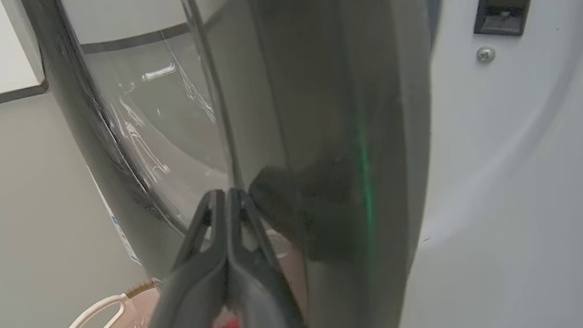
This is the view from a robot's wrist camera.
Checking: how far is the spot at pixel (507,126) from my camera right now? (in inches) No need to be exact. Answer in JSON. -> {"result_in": 8}
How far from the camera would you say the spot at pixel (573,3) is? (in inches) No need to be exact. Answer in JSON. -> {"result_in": 7}
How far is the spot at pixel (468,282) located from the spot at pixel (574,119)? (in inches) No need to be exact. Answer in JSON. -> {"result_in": 5}
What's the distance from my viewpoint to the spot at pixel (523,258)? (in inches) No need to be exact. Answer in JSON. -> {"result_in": 9}
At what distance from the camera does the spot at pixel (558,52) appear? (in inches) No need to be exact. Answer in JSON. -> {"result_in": 7}
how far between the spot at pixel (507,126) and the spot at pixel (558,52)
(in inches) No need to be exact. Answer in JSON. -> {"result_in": 2}
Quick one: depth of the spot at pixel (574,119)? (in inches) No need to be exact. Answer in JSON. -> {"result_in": 7}
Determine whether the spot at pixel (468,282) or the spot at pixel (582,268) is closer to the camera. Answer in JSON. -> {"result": "spot at pixel (582,268)"}
